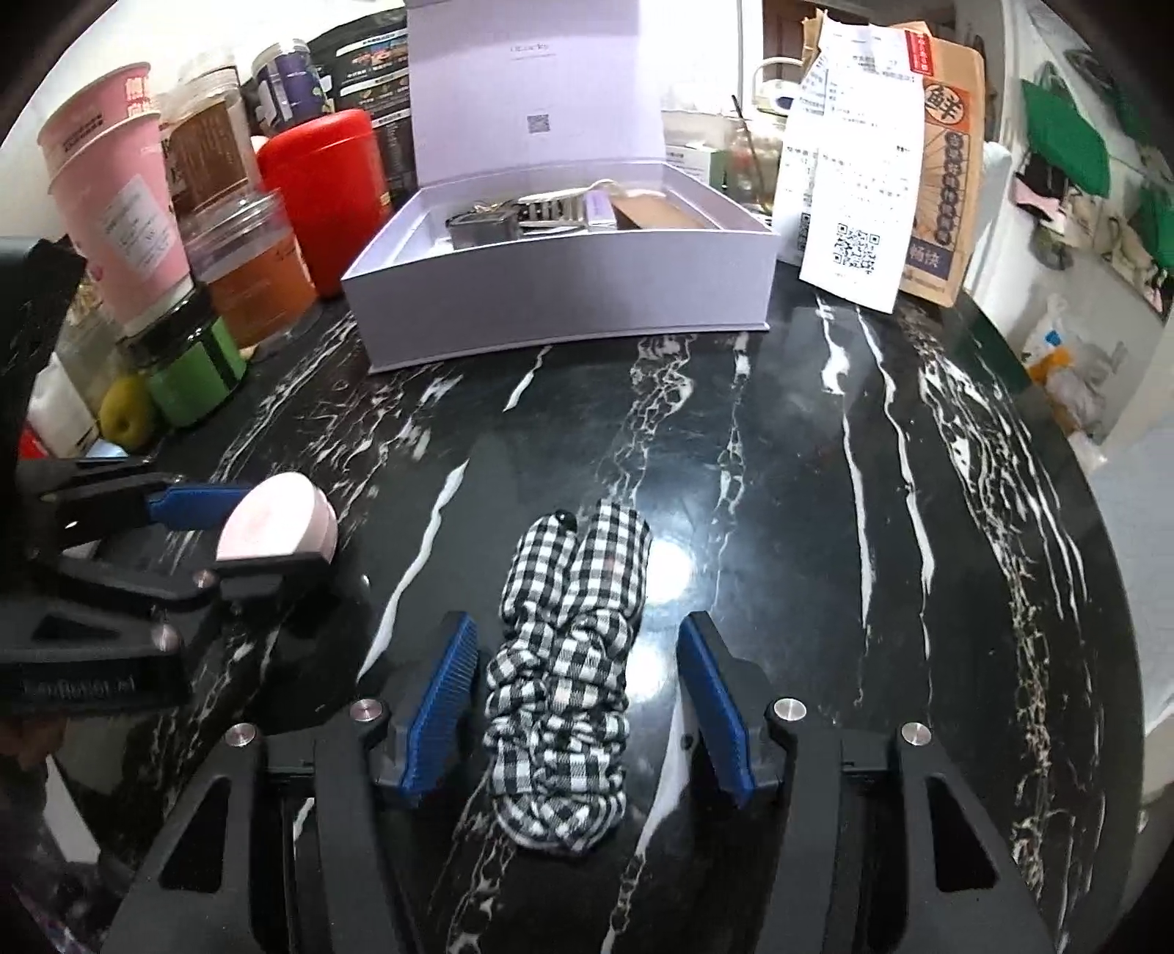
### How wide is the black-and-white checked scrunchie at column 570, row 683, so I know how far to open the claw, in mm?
Around 35 millimetres, I'd say.

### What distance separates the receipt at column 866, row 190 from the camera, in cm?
Somewhere near 21.1 centimetres.

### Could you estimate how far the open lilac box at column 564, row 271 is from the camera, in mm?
Roughly 196 millimetres from the viewpoint.

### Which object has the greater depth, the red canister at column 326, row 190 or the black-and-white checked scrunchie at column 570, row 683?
The red canister sits farther back.

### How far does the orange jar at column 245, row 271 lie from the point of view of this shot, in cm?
Roughly 21.0 centimetres from the viewpoint.

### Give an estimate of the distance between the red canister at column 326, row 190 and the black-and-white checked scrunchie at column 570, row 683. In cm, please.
Best guess: 35.7 centimetres.

